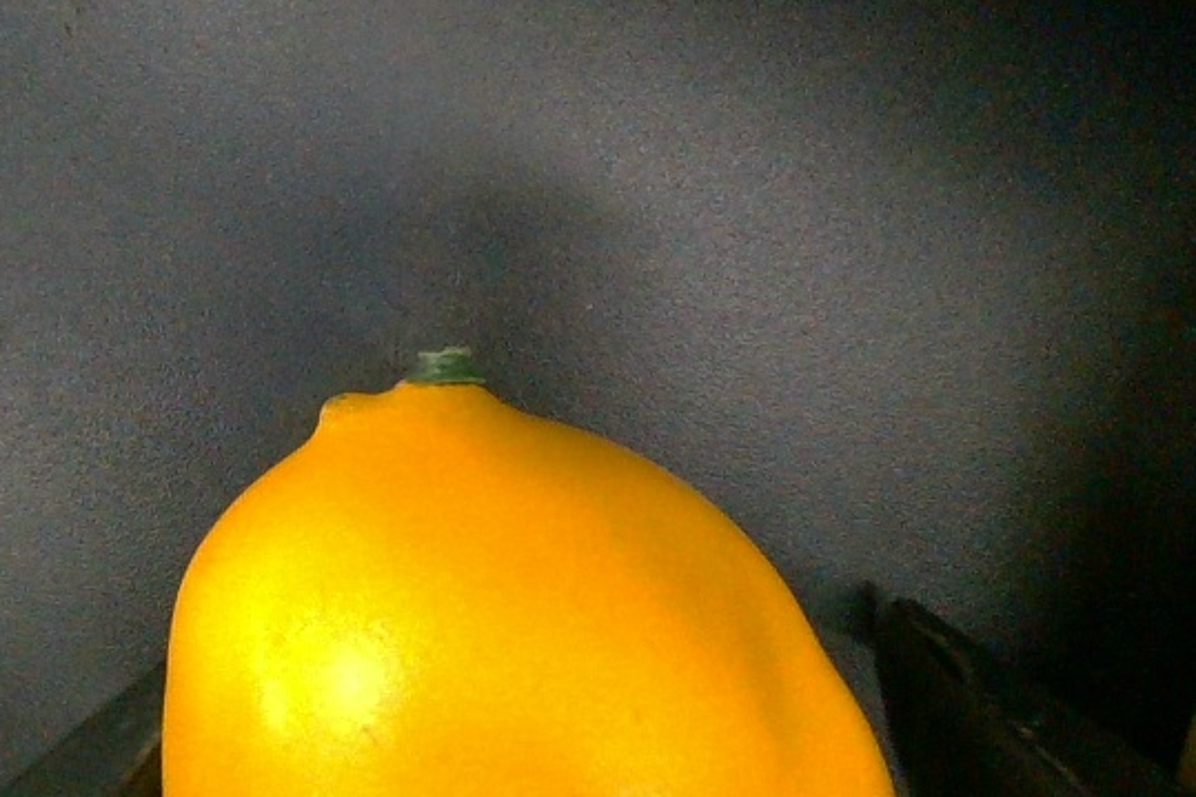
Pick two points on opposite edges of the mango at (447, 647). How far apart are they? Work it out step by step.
Real size ≈ 5.4 cm
Edge pixels: (169, 647), (822, 647)
Apparent size = 822 - 169 = 653 px
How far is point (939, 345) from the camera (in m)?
0.101
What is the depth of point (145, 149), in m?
0.098
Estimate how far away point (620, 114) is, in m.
0.097
